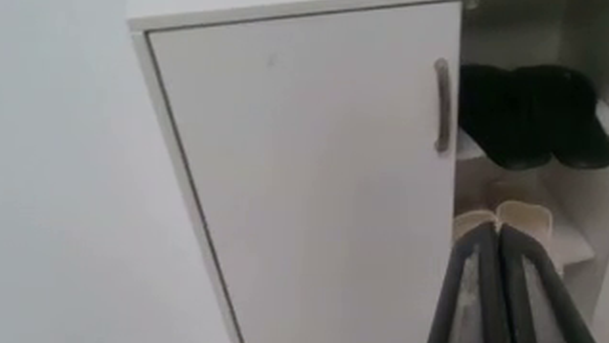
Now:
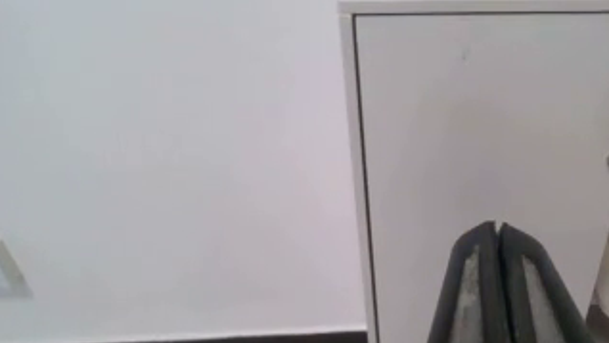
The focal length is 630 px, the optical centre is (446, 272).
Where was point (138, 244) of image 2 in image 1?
out of view
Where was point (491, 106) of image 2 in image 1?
[308, 109]
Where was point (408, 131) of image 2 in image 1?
[229, 143]
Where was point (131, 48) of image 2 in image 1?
out of view
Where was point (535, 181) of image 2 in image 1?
[369, 176]
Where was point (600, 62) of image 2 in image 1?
[406, 54]
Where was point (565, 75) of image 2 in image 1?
[376, 71]
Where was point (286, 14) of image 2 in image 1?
[96, 40]
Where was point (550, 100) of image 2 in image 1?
[366, 96]
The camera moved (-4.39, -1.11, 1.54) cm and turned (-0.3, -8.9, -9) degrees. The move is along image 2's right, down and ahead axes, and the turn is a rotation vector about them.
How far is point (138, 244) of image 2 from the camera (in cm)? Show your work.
Match in image 1: out of view, so can't triangulate
Depth by eye ≈ 88.1 cm
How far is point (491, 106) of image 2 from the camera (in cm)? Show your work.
Match in image 1: (308, 109)
Lens distortion: small
Without the rotation = (308, 109) rotated by (0.3, 8.9, 9) degrees = (434, 97)
Shift in x = 434 - 491 = -57 px
Pixels from centre = 434 - 446 = -12 px
Depth = (focal length × move right - pixels from centre × move ahead) / shift = (630 × (-4.39) - (-12) × 1.54) / (-57) = (-2765.7 - (-18.48)) / (-57) = -2747.22 / (-57) = 48.2 cm
